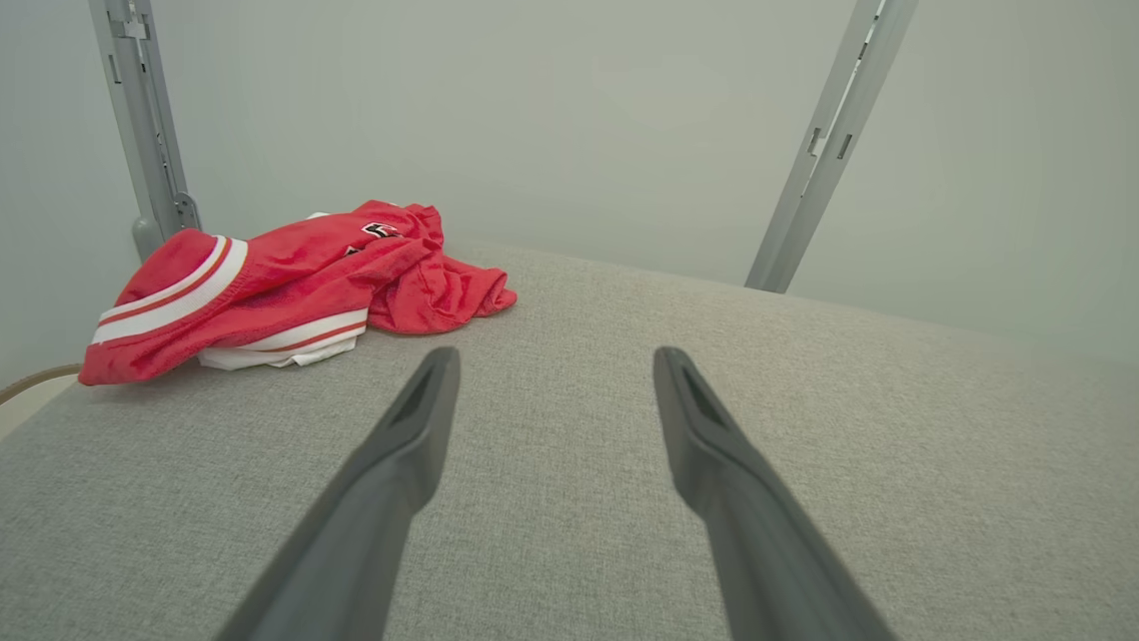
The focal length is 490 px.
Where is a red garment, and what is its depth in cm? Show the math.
Location: (269, 299)
Edge pixels: (100, 318), (463, 263)
Apparent span = √((463 - 100)² + (318 - 263)²) = 367 px
True span ≈ 23.3 cm
Distance = focal length · true span / apparent span = 490 · 23.3 / 367 = 31.1 cm
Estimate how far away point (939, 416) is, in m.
0.346
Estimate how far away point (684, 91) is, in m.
0.684
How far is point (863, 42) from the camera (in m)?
0.634
